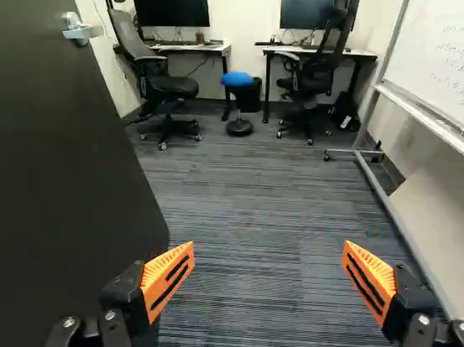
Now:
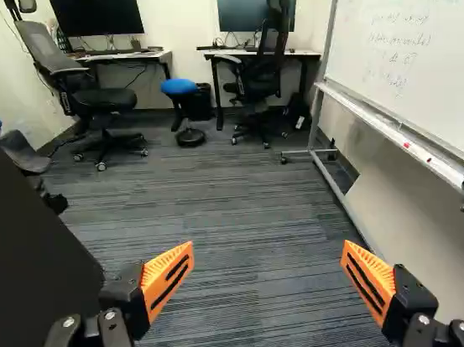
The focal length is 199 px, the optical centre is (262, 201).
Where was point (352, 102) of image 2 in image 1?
[413, 106]
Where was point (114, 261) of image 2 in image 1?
[174, 226]
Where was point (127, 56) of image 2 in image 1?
[193, 48]
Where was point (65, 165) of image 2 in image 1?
[132, 142]
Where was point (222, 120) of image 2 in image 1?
[268, 113]
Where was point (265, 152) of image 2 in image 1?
[308, 148]
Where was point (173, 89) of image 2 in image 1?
[233, 81]
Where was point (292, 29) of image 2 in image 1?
[351, 30]
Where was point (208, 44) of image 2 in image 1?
[266, 40]
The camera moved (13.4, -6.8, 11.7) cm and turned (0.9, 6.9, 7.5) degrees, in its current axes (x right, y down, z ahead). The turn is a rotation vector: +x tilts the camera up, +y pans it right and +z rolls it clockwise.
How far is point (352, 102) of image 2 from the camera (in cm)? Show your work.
Match in image 1: (413, 106)
Lens distortion: small
With the camera's turn undone = (413, 106) rotated by (-0.9, -6.9, -7.5) degrees = (365, 101)
Shift in x = 365 − 352 = 13 px
Pixels from centre = 365 − 262 = 103 px
Depth = (focal length × move right − pixels from centre × move ahead) ÷ shift = (199 × 13.4 − 103 × 11.7) ÷ 13 = (2666.6 − 1205.1) ÷ 13 = 1461.5 ÷ 13 = 112.4 cm
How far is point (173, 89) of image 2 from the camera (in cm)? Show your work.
Match in image 1: (233, 81)
Lens distortion: small
With the camera's turn undone = (233, 81) rotated by (-0.9, -6.9, -7.5) degrees = (193, 88)
Shift in x = 193 − 173 = 20 px
Pixels from centre = 193 − 262 = -69 px
Depth = (focal length × move right − pixels from centre × move ahead) ÷ shift = (199 × 13.4 − (-69) × 11.7) ÷ 20 = (2666.6 − (-807.3)) ÷ 20 = 3473.9 ÷ 20 = 173.7 cm
